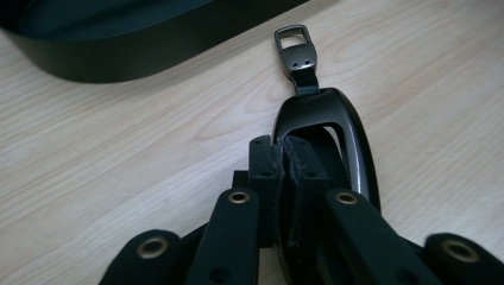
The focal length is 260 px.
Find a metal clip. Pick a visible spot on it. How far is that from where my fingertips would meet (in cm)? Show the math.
Where the fingertips would meet: pixel (274, 159), depth ≈ 11.4 cm
Metal clip: pixel (298, 56), depth ≈ 14.9 cm
Forward = object depth - fingertip depth = 14.9 - 11.4 = 3.5 cm
Right of the fingertips ≈ 1.8 cm
Down from the fingertips ≈ -5.8 cm
Total distance = sqrt(forward^2 + right^2 + down^2) = sqrt(3.5^2 + 1.8^2 + (-5.8)^2) = 7.0 cm
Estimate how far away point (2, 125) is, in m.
0.142
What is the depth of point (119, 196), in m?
0.120
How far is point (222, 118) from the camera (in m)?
0.140
